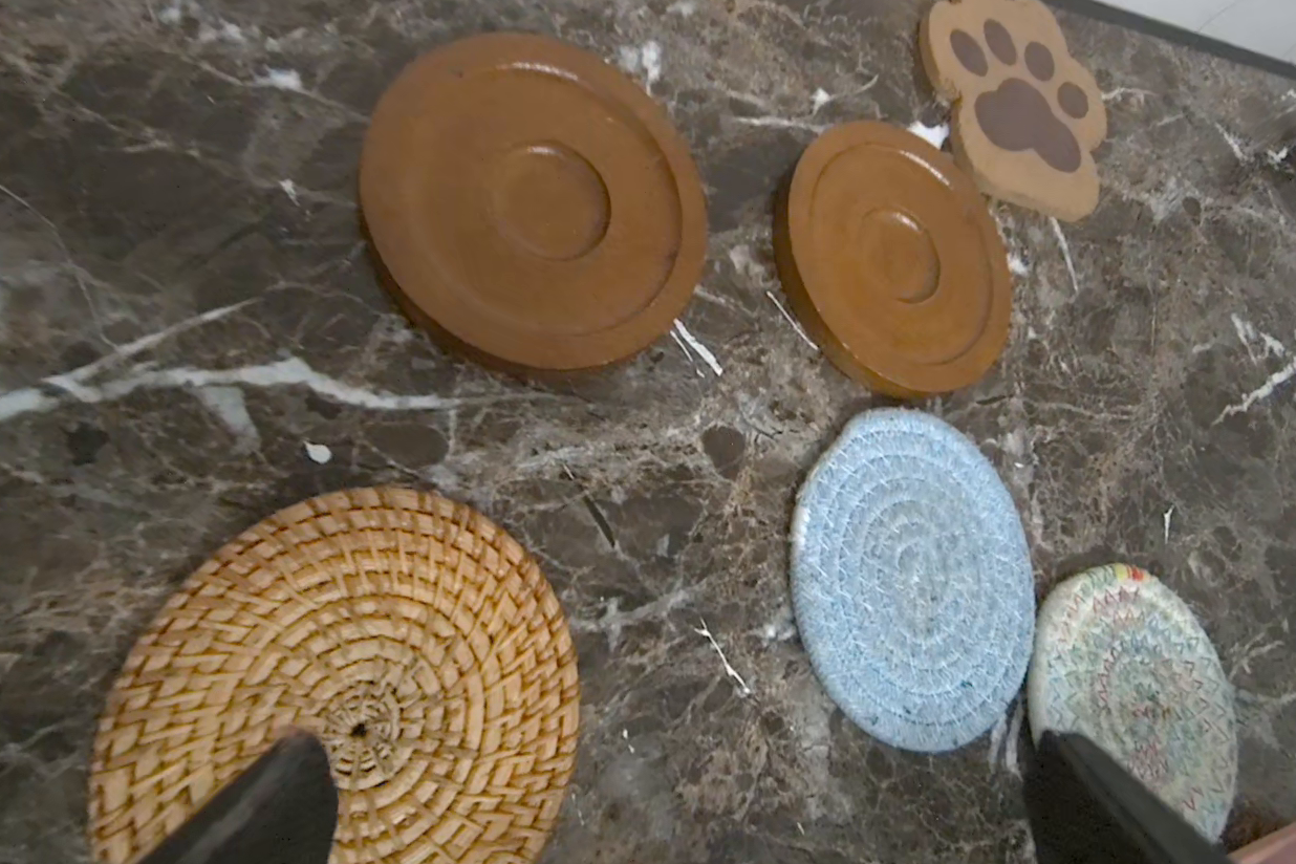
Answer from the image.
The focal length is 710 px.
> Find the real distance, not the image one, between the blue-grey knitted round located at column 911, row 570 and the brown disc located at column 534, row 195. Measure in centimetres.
17.5 cm
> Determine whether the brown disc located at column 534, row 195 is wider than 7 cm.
Yep
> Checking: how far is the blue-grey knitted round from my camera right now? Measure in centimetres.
24.7 cm
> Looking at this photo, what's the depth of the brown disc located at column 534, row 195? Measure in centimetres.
22.8 cm
